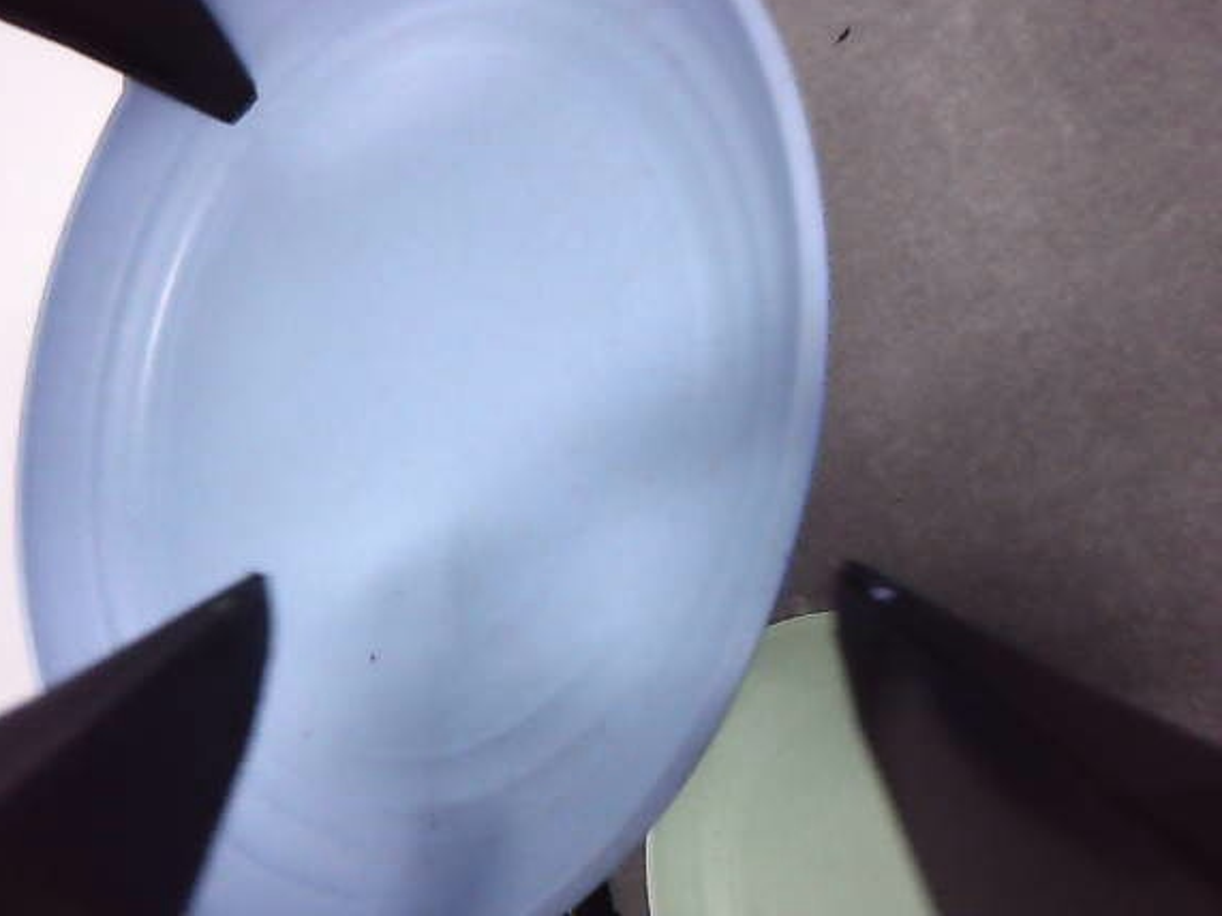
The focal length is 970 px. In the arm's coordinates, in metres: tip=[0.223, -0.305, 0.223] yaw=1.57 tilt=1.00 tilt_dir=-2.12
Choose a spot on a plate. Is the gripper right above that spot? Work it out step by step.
Plate: pixel (439, 343)
Where the gripper would land: (678, 624)
Gap right in the image ≈ -0.056 m
Gap up in the image ≈ 0.046 m
Image right, in the arm's axes = (cos(yaw), sin(yaw)) = (cos(1.57), sin(1.57)) = (0.001, 1.000)
Image up, in the arm's axes = (-sin(yaw), cos(yaw)) = (-1.000, 0.001)
Move = gap right × image right + gap up × image up = -0.056 × (0.001, 1.000) + 0.046 × (-1.000, 0.001) = (-0.046, -0.056) m
Goal = tip + move = (0.223, -0.305) + (-0.046, -0.056) = (0.177, -0.361) m
Distance to move = √((-0.046)² + (-0.056)²) = 0.072 m
Lined up (within 0.02 m)? 0.072 ≥ 0.02, so no
